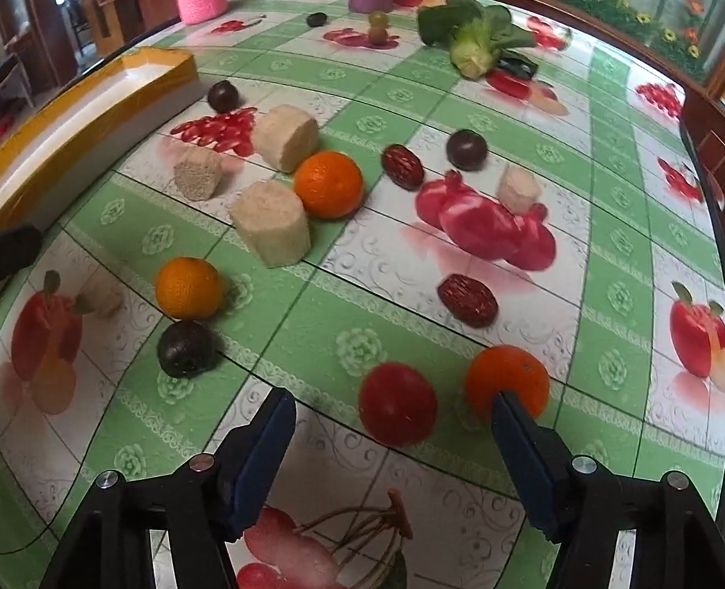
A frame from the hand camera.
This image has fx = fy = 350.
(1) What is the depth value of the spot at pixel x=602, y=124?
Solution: Approx. 10.4 in.
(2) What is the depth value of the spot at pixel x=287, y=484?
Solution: Approx. 4.9 in.
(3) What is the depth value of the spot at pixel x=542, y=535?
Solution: Approx. 4.4 in.
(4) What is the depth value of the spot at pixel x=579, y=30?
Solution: Approx. 12.4 in.
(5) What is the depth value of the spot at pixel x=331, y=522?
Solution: Approx. 4.6 in.
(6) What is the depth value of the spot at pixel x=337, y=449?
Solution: Approx. 5.2 in.
